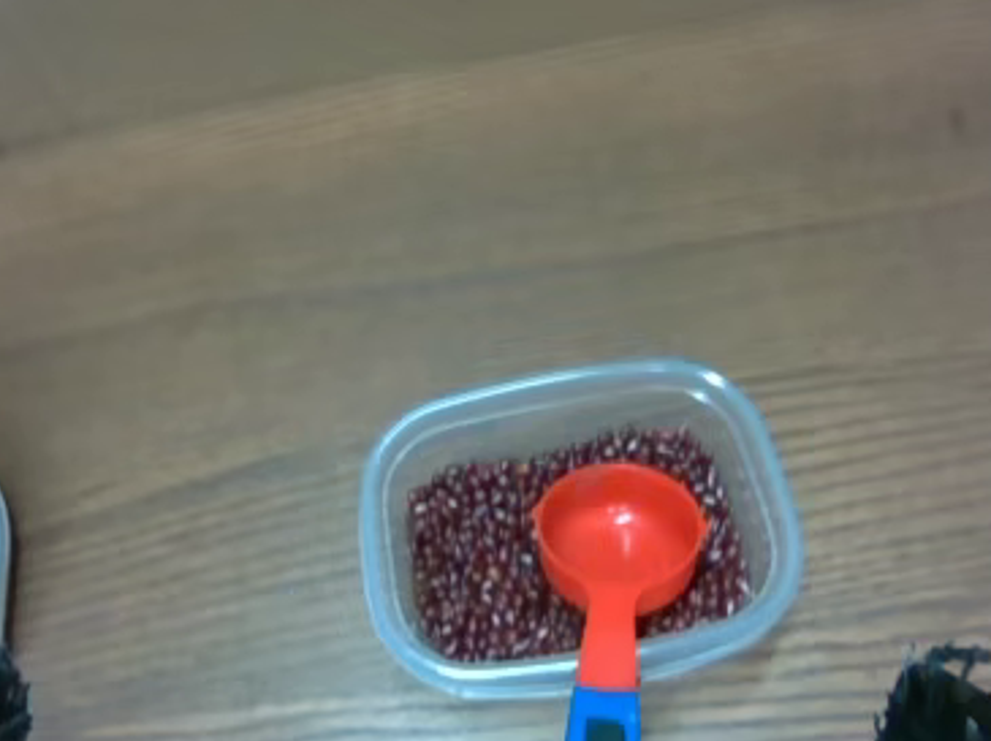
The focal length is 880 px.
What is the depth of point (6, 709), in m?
0.093
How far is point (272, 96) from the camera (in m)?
0.556
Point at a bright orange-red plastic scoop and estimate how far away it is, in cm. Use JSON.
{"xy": [620, 522], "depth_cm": 36.7}
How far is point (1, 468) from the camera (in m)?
0.452
